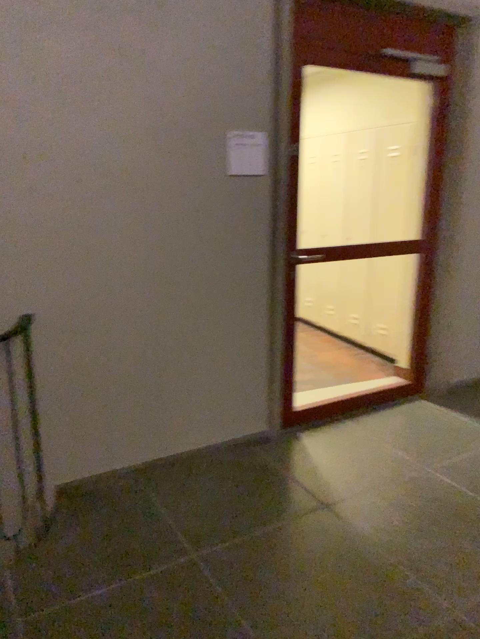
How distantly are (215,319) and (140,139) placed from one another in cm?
96

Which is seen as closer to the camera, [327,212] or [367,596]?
[367,596]

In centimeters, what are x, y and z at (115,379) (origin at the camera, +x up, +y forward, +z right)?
(-32, 258, -60)

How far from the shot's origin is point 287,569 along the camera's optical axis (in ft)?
6.78

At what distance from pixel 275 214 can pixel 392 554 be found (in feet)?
5.49

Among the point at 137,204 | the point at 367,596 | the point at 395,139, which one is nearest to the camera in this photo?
the point at 367,596

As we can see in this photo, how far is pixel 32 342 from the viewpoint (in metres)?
2.35

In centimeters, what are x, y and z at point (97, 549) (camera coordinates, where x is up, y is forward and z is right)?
(-96, 217, -58)

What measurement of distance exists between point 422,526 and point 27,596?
162 cm

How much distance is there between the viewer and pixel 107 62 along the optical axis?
7.40 ft

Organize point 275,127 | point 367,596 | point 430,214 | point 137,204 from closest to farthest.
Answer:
point 367,596 < point 137,204 < point 275,127 < point 430,214

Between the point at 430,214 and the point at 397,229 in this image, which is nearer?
the point at 430,214

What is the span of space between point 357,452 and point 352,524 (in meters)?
0.66

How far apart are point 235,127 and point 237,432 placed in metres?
1.63

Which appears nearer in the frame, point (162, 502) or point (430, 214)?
point (162, 502)

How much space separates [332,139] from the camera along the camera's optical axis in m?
4.78

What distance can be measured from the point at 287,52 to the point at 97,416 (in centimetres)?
202

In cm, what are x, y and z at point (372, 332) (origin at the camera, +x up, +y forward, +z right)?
(-17, 459, 115)

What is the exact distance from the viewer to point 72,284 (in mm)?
2381

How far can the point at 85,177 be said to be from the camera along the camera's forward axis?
231 centimetres

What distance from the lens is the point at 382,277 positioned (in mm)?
4418

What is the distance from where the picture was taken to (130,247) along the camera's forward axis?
248 cm

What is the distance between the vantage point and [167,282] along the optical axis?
8.55 feet
